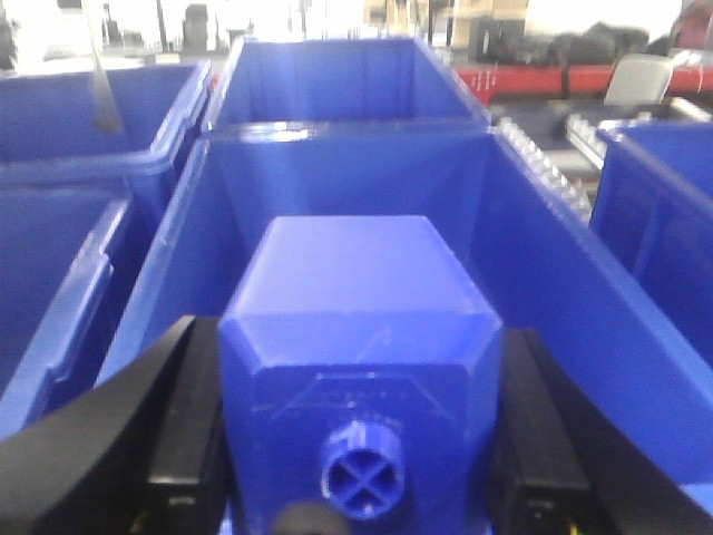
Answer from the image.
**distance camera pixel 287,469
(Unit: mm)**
I'd estimate 80 mm.

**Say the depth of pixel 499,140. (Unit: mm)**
It's 626 mm away.

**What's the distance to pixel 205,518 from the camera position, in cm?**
Somewhere near 7.7 cm.

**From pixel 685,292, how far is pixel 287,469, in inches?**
~21.3 in

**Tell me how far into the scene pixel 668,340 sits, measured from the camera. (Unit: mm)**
345 mm or so.

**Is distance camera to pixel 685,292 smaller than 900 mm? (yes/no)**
Yes

